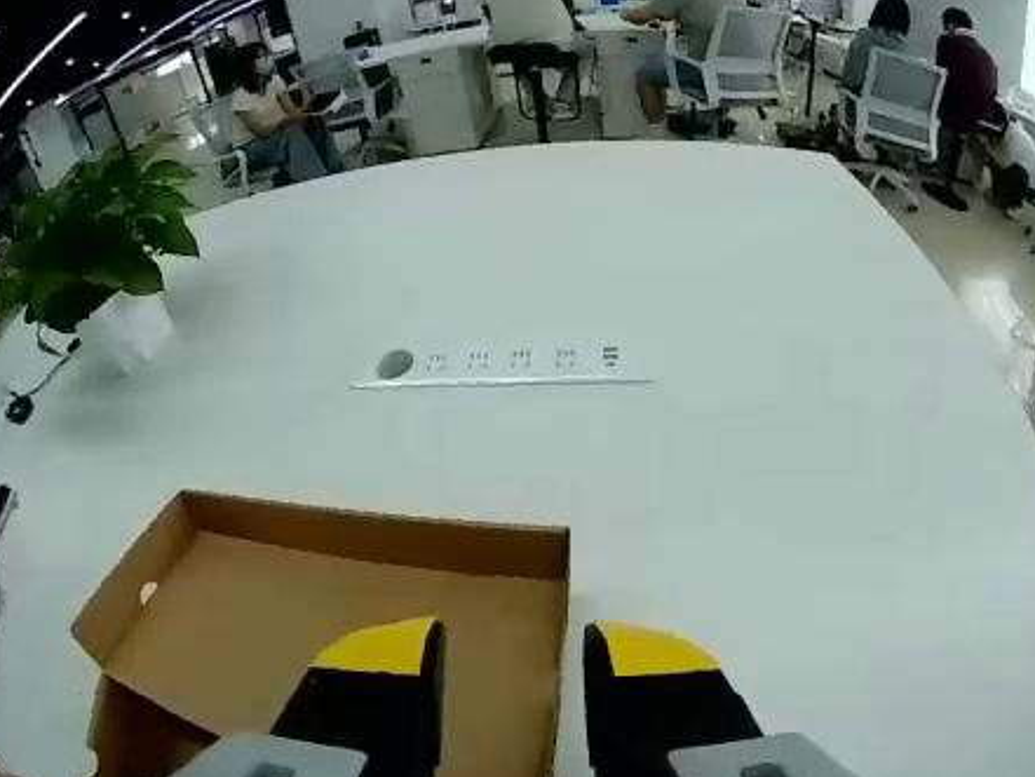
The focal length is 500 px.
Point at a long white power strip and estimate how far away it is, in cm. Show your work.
Pixel: (569, 365)
Edges: (371, 368), (639, 363)
Apparent size = √((639 − 371)² + (368 − 363)²) = 268 px
Physical size ≈ 26.6 cm
Distance from the camera = focal length × physical size ÷ apparent size = 500 × 26.6 ÷ 268 = 49.6 cm
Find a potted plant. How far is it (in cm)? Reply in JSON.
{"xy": [90, 240], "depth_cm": 44.2}
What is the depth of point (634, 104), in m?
2.416
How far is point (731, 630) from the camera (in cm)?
27.6
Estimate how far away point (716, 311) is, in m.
0.472
